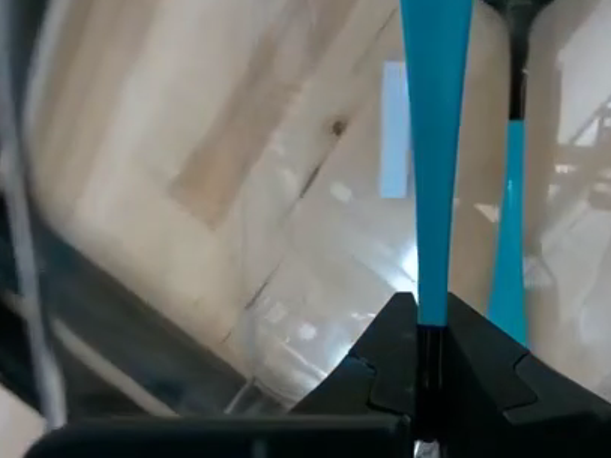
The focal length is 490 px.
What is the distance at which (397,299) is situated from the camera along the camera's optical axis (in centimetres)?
10.1

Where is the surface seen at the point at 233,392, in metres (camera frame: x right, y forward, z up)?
(-0.030, 0.216, -0.071)

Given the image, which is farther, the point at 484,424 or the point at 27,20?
the point at 27,20

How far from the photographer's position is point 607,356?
15.7cm

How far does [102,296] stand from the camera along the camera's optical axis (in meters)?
0.221

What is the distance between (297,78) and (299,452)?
14.8cm

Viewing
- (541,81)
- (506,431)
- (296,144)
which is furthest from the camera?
(296,144)

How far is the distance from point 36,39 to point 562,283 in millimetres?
210

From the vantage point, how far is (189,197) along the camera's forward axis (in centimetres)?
19.9

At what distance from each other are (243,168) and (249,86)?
3.0cm

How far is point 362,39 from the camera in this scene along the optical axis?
0.509 feet

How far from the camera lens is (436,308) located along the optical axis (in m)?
0.085

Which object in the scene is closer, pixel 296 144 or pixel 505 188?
pixel 505 188

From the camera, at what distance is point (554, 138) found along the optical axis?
14.2 centimetres

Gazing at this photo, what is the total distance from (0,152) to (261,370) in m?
0.139

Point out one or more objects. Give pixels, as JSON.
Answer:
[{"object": "teal spoon", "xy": [424, 123]}]

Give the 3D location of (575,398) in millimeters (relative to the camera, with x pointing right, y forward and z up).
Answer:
(34, 57, -22)

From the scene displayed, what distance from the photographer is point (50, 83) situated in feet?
0.668
